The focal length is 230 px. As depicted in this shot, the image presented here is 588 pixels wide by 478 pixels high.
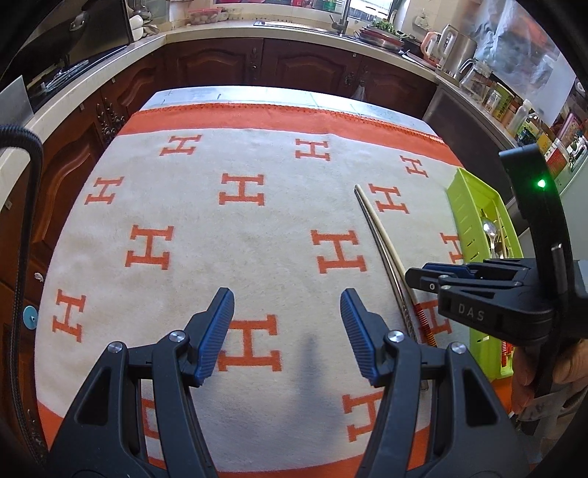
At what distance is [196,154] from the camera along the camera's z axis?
25.0cm

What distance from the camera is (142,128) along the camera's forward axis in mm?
274

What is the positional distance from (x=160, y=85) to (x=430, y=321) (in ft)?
3.03

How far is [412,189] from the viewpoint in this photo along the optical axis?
0.28 m

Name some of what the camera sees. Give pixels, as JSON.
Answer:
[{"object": "kettle", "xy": [456, 48]}, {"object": "sink", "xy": [294, 26]}]

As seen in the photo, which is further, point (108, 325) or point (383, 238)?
point (383, 238)

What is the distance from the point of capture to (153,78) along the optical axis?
51.5 cm

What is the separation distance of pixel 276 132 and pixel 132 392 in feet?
1.04

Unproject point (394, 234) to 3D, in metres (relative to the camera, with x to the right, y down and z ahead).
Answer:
(0.116, 0.005, 0.227)

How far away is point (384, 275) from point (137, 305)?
0.22 metres

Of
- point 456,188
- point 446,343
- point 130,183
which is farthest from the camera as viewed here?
point 456,188

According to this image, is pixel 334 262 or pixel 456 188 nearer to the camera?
pixel 334 262

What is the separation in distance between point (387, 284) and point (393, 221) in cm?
8.0

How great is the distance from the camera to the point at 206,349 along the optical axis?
0.07 meters

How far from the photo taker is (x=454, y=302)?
10.0cm

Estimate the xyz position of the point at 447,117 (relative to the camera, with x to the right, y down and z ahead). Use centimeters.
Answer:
(65.0, -46.1, 66.1)

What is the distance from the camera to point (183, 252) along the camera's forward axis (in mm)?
180

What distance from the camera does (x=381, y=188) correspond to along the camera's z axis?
0.27 m
